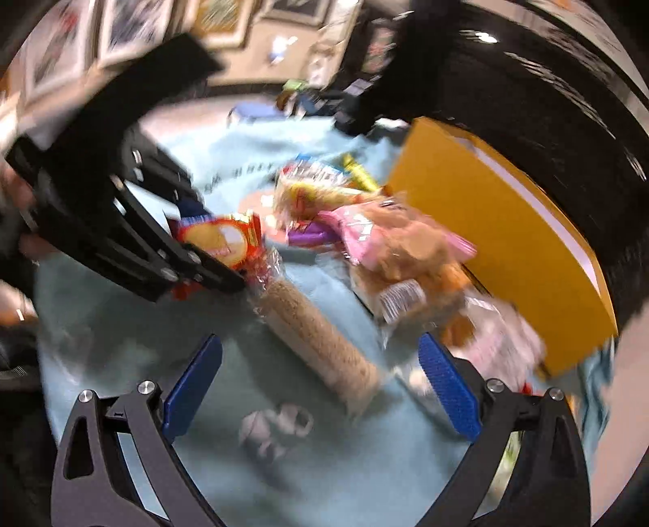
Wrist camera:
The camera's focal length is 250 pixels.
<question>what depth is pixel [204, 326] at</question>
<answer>about 0.154 m</answer>
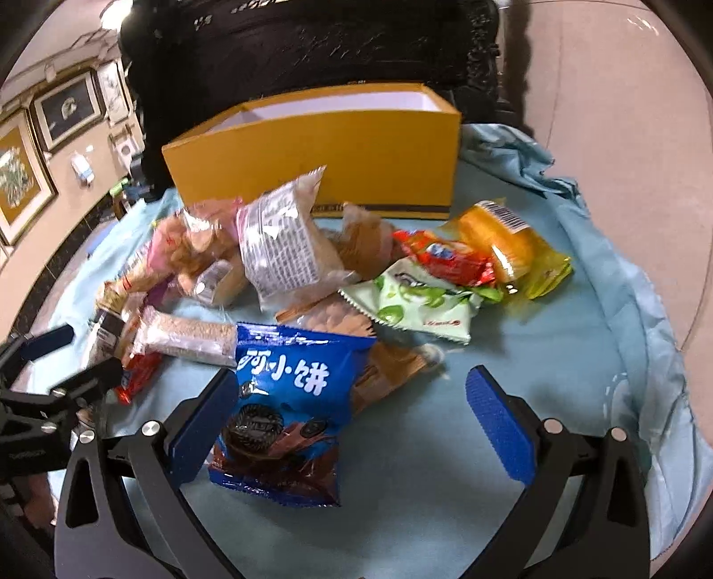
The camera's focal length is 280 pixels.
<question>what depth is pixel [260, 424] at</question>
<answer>about 0.130 m</answer>
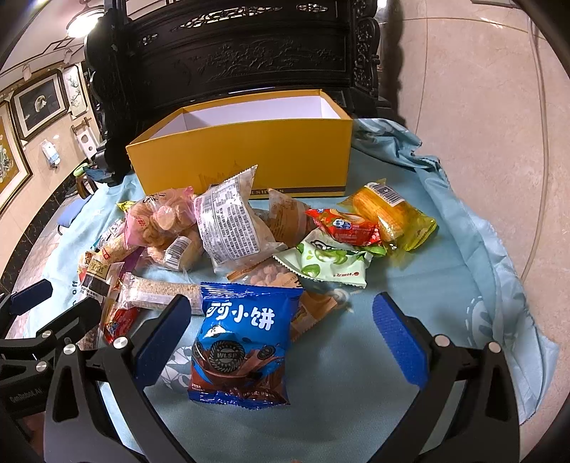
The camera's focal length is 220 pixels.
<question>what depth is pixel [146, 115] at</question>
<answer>about 0.483 m</answer>
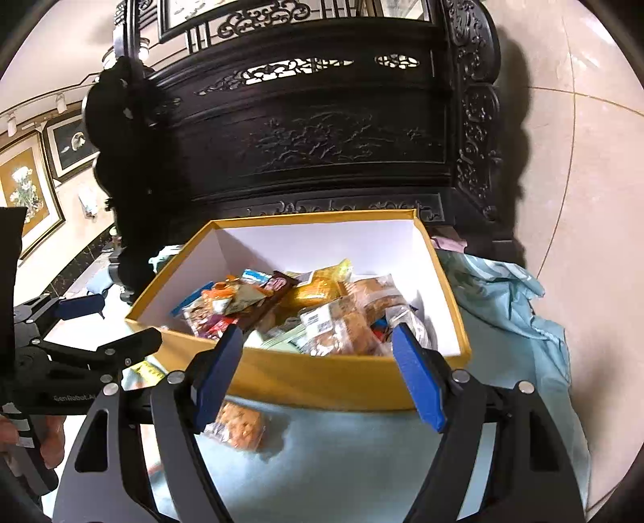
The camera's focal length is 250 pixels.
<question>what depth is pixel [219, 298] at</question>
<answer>about 0.240 m</answer>
